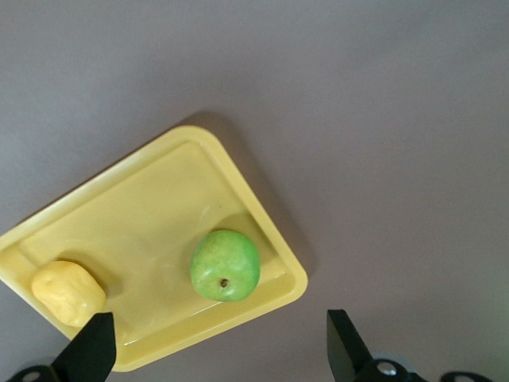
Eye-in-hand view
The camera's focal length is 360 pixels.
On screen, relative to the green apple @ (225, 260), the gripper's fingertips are lower.
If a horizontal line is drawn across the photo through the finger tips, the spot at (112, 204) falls above it.
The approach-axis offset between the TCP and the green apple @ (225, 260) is 218 millimetres.
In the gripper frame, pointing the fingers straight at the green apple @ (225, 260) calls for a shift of 8 millimetres left and 44 millimetres down.
